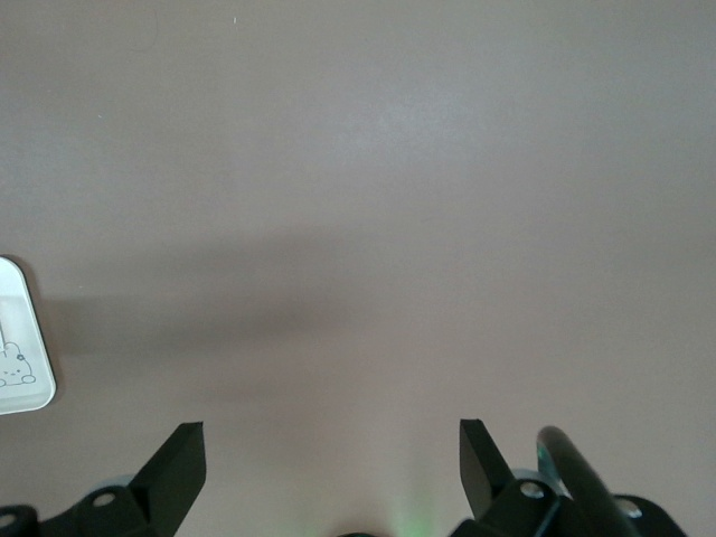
- Compute the depth of the spot at column 47, row 262 in camera coordinates. Report lengths in cm. Answer in JSON.
- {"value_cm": 56.6}
- Give me the range from the camera to the spot at column 200, row 144. Report lengths in cm. Answer in JSON.
- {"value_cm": 54.4}
- Please tell me the depth of the spot at column 85, row 96 as seen from the camera. Report lengths in cm. Answer in JSON.
- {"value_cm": 52.5}
- What depth does the camera see the spot at column 24, row 248 at? Report lengths in cm. Answer in JSON.
- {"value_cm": 56.1}
